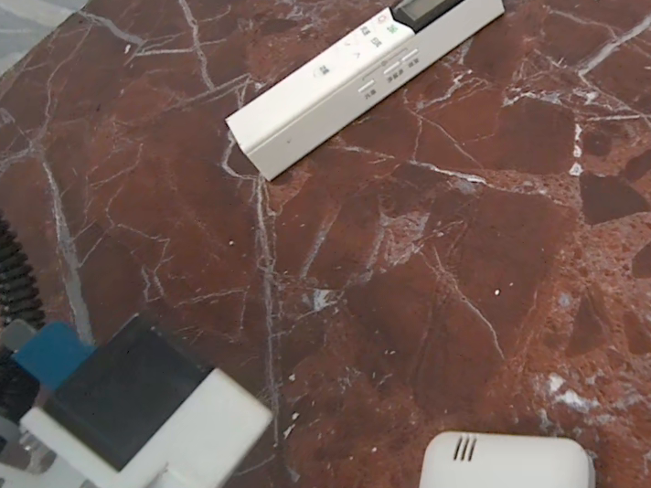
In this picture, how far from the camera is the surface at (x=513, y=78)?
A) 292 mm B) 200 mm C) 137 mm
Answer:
A
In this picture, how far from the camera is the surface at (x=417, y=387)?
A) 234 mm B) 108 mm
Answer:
A
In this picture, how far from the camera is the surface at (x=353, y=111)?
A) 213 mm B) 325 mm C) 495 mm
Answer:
B
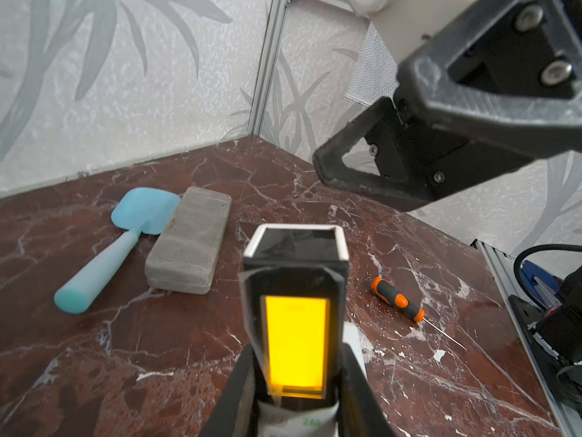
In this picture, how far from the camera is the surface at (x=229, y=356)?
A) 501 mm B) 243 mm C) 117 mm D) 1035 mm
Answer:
B
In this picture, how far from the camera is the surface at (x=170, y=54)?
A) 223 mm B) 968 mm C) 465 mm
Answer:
C
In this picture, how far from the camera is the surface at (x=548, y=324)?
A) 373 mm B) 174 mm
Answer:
A
